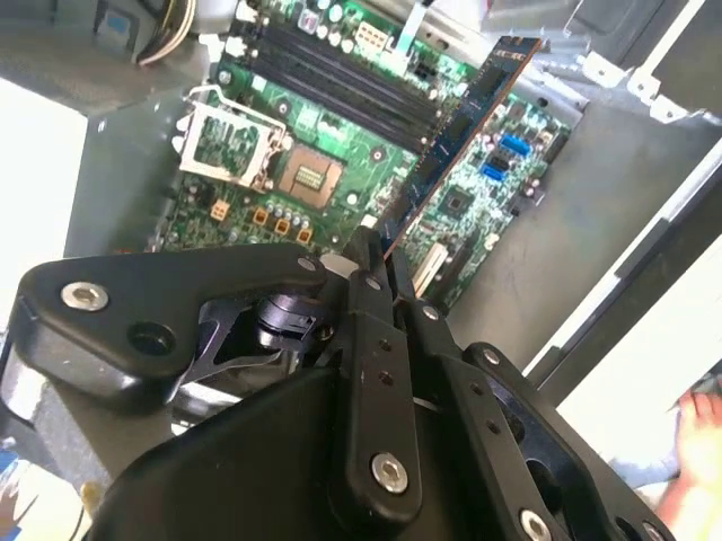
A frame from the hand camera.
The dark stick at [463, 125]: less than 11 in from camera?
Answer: Yes.
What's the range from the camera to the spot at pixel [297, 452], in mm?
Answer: Somewhere near 68 mm.
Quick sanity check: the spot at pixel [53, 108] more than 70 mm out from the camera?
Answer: Yes.
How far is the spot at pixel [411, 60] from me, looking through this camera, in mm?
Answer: Its depth is about 299 mm.
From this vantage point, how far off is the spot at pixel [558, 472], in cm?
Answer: About 9.0 cm from the camera.
